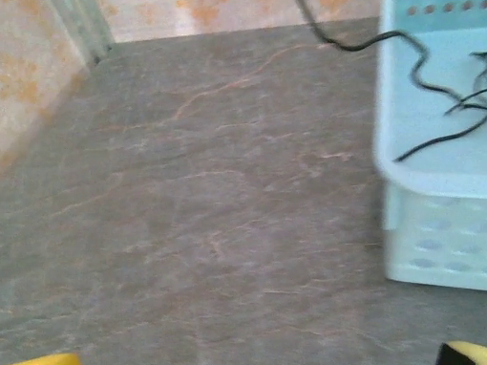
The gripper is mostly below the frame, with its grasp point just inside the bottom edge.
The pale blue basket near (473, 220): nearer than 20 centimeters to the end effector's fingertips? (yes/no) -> yes
